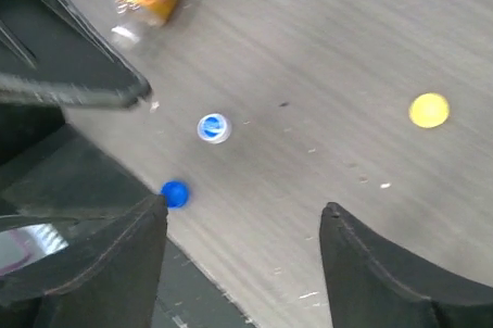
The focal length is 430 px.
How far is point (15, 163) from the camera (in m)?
0.226
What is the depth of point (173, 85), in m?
0.504
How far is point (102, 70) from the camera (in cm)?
14.5
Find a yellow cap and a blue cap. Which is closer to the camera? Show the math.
Yellow cap: pixel (429, 110), depth ≈ 40.4 cm
Blue cap: pixel (176, 191), depth ≈ 47.0 cm
Depths: 40.4 < 47.0
Answer: yellow cap
